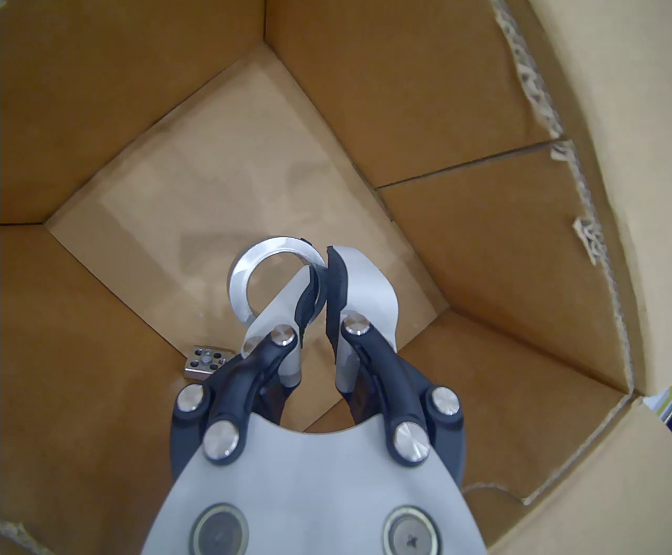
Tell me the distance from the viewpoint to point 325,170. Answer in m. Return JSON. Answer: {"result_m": 0.211}
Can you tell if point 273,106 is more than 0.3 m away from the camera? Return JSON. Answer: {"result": false}
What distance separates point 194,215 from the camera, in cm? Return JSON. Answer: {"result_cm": 19.6}
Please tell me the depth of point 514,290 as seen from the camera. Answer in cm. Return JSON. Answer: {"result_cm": 15.2}
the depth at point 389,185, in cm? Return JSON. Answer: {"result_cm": 19.1}
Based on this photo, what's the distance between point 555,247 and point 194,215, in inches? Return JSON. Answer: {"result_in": 9.0}
